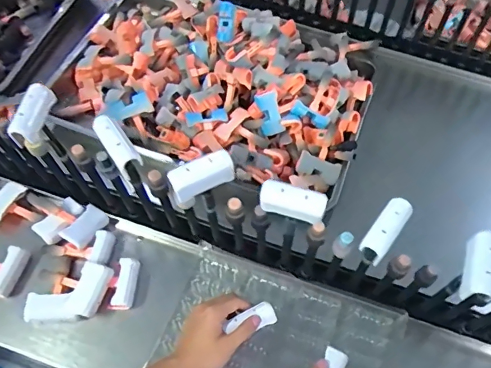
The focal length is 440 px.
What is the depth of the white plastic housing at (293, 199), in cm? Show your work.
Endpoints: (259, 192), (325, 211)
True size ≈ 8.0 cm
Size in the image = √((325 − 259)² + (211 − 192)²) = 69 px
Depth = focal length × true size ÷ size in the image = 440 × 8.0 ÷ 69 = 51.0 cm
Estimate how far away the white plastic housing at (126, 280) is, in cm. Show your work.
Endpoints: (131, 258), (119, 310)
True size ≈ 8.3 cm
Size in the image = √((131 − 119)² + (310 − 258)²) = 53 px
Depth = focal length × true size ÷ size in the image = 440 × 8.3 ÷ 53 = 68.9 cm
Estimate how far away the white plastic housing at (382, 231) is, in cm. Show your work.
Endpoints: (411, 204), (370, 264)
True size ≈ 8.3 cm
Size in the image = √((411 − 370)² + (264 − 204)²) = 73 px
Depth = focal length × true size ÷ size in the image = 440 × 8.3 ÷ 73 = 50.0 cm
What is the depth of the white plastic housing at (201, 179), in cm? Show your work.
Endpoints: (170, 192), (233, 161)
True size ≈ 8.4 cm
Size in the image = √((233 − 170)² + (192 − 161)²) = 70 px
Depth = focal length × true size ÷ size in the image = 440 × 8.4 ÷ 70 = 52.8 cm
